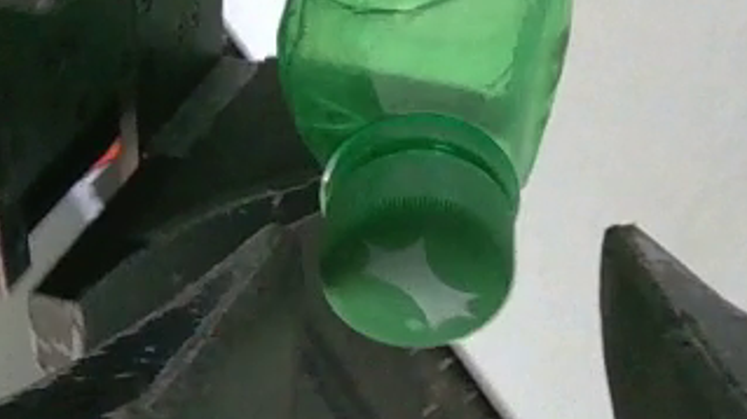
**Suppose you tipped the photo onto its side so its top edge faced right. Which of the green plastic bottle at pixel (427,3) or the green cap at pixel (413,204) would sit nearer the right edge? Format: JSON**
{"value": "the green plastic bottle"}

**Counting pixel rows from the top of the image, which of the green cap at pixel (413,204) or the green plastic bottle at pixel (427,3) has the higher row index? Format: JSON**
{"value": "the green cap"}

